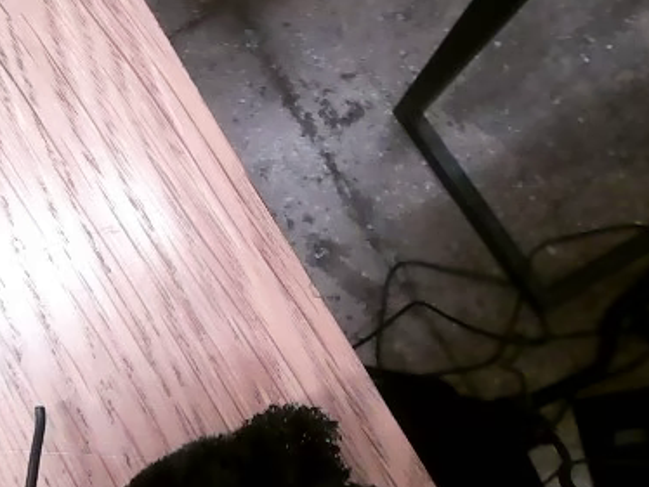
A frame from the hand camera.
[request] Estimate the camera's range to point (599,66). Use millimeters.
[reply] 493mm.
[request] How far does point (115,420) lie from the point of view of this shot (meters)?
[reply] 0.100m.
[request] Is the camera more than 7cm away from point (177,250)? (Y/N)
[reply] Y.
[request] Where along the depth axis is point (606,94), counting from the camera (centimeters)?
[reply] 49.3cm.
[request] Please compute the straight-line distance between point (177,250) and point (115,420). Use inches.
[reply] 1.3in.
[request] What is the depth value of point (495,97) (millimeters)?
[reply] 484mm.
